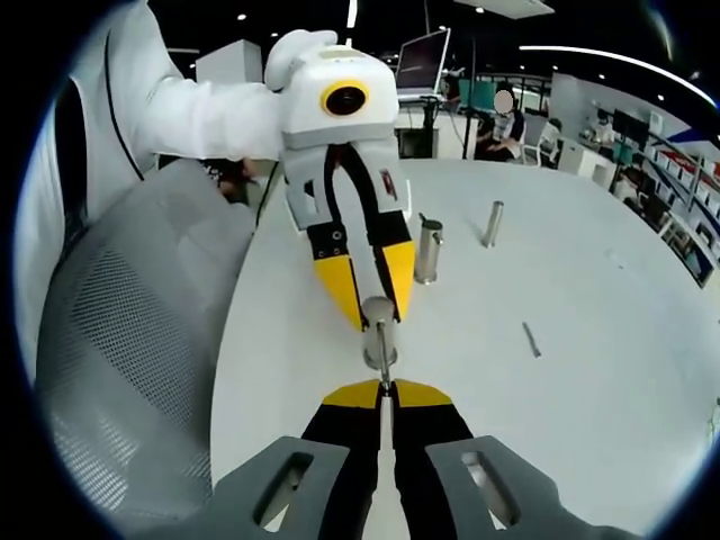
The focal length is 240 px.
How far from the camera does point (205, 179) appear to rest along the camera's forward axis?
0.849 feet

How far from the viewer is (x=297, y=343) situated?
7.70 inches

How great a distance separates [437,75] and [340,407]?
0.765 m

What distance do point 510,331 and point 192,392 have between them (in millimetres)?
307

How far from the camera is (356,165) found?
0.525ft

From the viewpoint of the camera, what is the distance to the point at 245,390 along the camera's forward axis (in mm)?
160

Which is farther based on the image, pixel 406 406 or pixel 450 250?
pixel 450 250

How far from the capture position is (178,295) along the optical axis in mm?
194

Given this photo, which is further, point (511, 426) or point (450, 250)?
point (450, 250)

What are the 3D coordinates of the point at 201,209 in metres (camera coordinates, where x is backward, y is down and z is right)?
(-0.251, -0.088, -0.230)

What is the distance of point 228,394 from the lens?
156 mm

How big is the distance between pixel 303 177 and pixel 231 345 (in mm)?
165

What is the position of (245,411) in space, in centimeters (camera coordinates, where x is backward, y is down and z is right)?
(-14.7, 10.6, -10.1)

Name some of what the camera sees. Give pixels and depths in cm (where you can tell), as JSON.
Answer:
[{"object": "metal pin", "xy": [379, 326], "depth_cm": 13.7}, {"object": "cotter pin", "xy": [385, 369]}]

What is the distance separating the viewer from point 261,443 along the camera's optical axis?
129mm

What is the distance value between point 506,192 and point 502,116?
1647mm

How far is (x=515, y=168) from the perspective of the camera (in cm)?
57.3

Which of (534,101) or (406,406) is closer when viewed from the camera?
(406,406)
